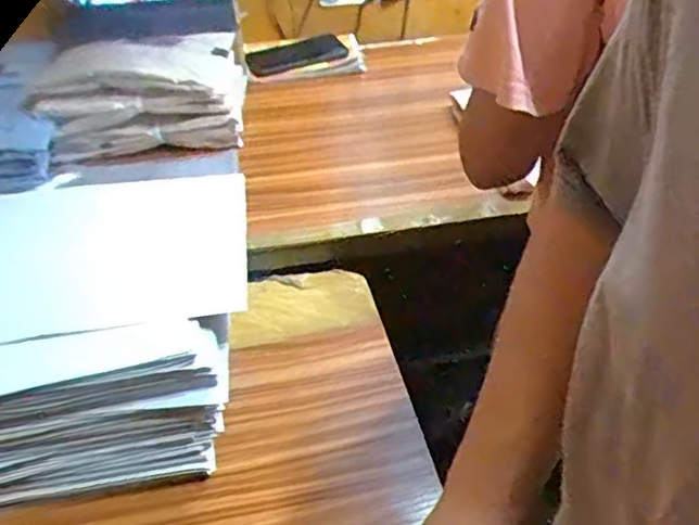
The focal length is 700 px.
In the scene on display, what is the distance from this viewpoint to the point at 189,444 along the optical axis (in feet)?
1.676

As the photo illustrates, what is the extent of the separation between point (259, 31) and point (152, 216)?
0.712 meters

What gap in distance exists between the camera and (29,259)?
65.0 centimetres

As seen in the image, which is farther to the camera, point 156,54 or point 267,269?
point 156,54

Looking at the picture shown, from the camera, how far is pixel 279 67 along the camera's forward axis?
114.4cm

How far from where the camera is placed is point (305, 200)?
856 millimetres

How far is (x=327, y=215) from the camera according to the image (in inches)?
32.43

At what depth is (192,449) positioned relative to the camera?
0.514 metres

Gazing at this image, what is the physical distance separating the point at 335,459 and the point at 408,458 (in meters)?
0.056

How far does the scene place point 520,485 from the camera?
1.295 ft

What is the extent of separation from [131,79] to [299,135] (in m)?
0.231

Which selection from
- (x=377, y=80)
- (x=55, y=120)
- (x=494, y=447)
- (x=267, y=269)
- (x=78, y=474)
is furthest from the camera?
(x=377, y=80)

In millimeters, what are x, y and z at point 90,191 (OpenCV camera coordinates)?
(-236, -65, 641)

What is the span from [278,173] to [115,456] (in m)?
0.480

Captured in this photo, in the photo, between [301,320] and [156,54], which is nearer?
[301,320]

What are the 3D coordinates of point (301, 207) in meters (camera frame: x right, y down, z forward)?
(-0.058, -0.066, 0.843)

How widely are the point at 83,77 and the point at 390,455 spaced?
2.048 ft

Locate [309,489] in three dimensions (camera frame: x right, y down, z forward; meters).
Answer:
(-0.030, 0.170, 0.525)

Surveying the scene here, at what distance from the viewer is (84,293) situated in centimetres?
68.9

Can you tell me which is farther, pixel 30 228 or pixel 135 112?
pixel 135 112

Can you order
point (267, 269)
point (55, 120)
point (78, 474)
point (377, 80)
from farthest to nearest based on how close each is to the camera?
1. point (377, 80)
2. point (55, 120)
3. point (267, 269)
4. point (78, 474)

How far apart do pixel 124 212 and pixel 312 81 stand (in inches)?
21.31

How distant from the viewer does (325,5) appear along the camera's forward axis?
1.262 meters
